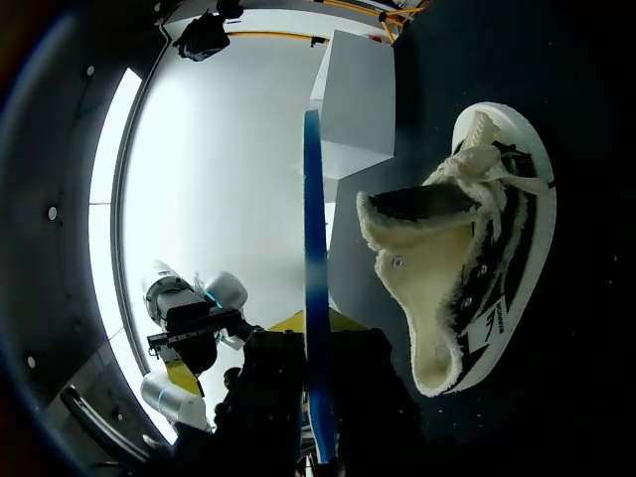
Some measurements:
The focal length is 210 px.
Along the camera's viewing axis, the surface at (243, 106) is 1.35m out.
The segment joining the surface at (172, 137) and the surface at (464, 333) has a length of 1.96m.
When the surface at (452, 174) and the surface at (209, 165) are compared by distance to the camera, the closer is the surface at (452, 174).
